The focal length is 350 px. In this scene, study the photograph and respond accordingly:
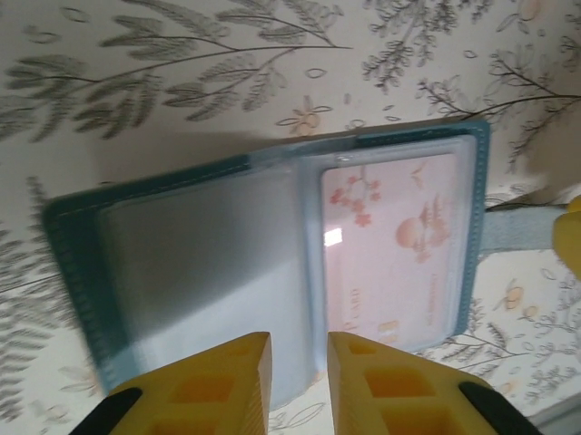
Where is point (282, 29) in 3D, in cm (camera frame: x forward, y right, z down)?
(11.0, -0.3, -5.9)

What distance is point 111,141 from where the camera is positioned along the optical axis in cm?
10.8

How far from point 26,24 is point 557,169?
0.680 ft

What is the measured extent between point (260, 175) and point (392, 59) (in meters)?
0.06

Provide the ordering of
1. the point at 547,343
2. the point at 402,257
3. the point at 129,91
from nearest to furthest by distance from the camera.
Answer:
1. the point at 129,91
2. the point at 402,257
3. the point at 547,343

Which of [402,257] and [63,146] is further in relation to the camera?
[402,257]

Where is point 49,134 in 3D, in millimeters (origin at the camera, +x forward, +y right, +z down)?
(103, -72, -25)

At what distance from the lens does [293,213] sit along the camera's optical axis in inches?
4.83

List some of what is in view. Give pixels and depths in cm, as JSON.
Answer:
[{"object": "pink credit card", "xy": [390, 246], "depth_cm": 13.7}, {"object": "card holder", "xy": [77, 263], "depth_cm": 10.4}, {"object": "bench", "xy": [182, 109], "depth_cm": 11.1}]

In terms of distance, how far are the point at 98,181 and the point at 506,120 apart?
0.16 m

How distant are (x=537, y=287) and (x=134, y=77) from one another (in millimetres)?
212

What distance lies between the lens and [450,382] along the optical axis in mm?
63

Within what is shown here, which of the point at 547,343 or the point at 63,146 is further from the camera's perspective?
the point at 547,343

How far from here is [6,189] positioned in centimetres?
10.5

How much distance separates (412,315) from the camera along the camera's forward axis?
15.2cm

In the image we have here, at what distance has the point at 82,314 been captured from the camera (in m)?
0.11

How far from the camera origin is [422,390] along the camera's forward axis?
0.07m

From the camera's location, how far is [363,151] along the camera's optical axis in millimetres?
122
